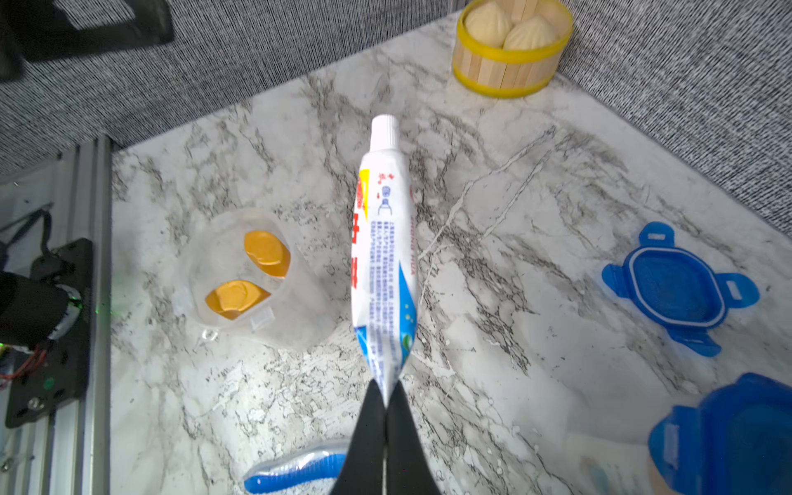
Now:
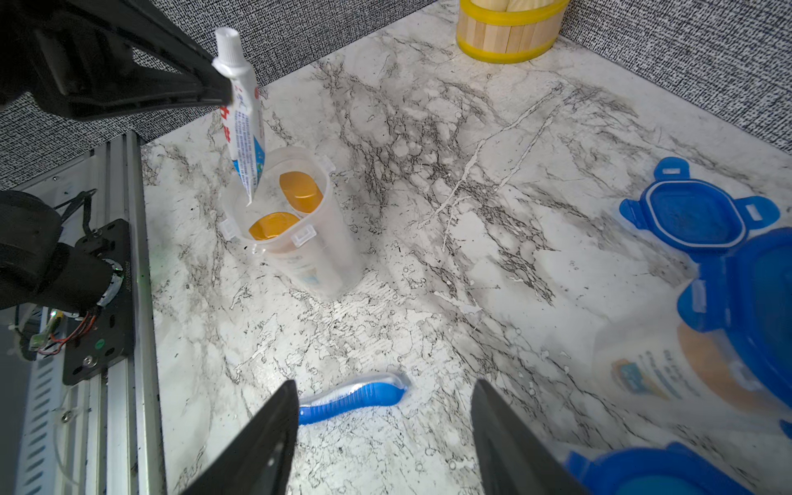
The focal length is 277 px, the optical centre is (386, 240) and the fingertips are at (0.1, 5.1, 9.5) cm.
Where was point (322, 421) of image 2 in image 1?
[280, 490]
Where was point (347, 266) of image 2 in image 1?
[320, 313]
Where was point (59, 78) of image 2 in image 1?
out of view
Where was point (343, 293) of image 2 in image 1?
[313, 343]
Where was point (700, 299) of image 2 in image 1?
[671, 448]
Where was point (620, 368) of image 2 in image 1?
[589, 467]
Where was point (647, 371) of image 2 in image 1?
[614, 484]
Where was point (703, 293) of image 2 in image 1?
[675, 442]
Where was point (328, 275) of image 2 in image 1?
[296, 330]
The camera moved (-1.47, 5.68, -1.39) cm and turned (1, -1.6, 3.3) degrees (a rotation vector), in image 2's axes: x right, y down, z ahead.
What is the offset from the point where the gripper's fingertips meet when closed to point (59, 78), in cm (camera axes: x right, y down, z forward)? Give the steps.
Same point in image 1: out of view, so can't triangulate
Depth by eye ≈ 12.2 cm
Right of the camera ≈ -14.5 cm
Down from the camera ≈ -6.7 cm
From the fingertips = (right, down, depth) − fingertips = (-14.5, -6.7, 12.2) − (0.1, 5.1, 9.5) = (-14.6, -11.8, 2.7) cm
Between the fingers? no
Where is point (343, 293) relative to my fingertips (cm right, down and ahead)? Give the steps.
Same point in image 1: (313, 343)
Lens distortion: small
Corrected for the turn = (313, 343) rotated by (-1, 1.6, -3.3) degrees = (327, 352)
Disparity in y = 352 − 293 = 59 px
Pixels from centre = 352 − 240 = 112 px
Depth = (focal length × move down − pixels from centre × move ahead) / disparity = (277 × 5.68 − 112 × (-1.39)) / 59 = (1573.36 − (-155.68)) / 59 = 1729.04 / 59 = 29.3 cm
Right of the camera ≈ -4.5 cm
Down from the camera ≈ 5.2 cm
From the fingertips = (right, down, depth) − fingertips = (-4.5, 5.2, 29.3) − (0.1, 5.1, 9.5) = (-4.6, 0.1, 19.8) cm
Between the fingers? no
